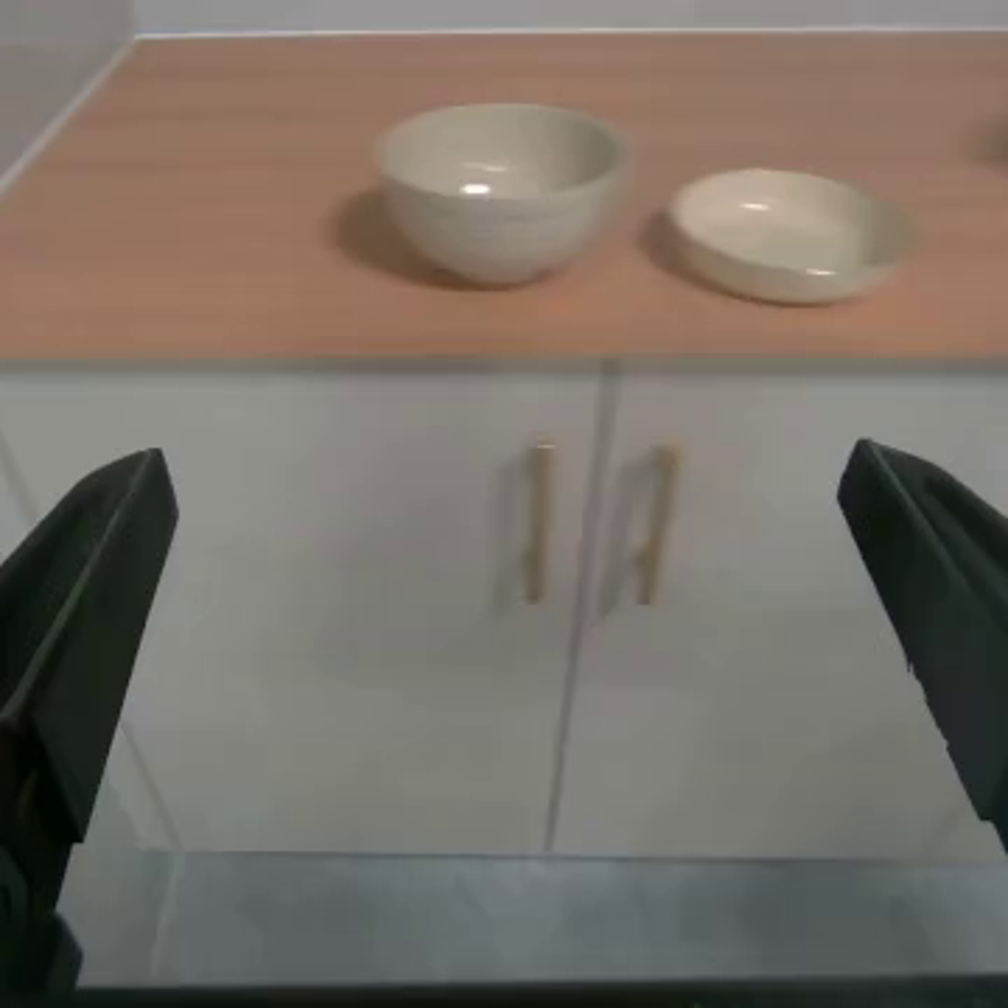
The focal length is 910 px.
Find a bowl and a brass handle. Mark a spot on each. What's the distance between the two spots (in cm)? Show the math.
Bowl: pixel (499, 172), depth ~ 56.6 cm
Brass handle: pixel (667, 460), depth ~ 56.1 cm
Difference in the image plane ~ 20.7 cm
Depth difference = 56.6 - 56.1 = 0.5 cm
Straight-line distance = sqrt(difference in the image plane**2 + depth difference**2) = sqrt(20.7**2 + 0.5**2) = 20.7 cm
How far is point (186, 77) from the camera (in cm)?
79.4
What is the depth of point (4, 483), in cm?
56.7
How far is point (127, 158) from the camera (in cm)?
66.8
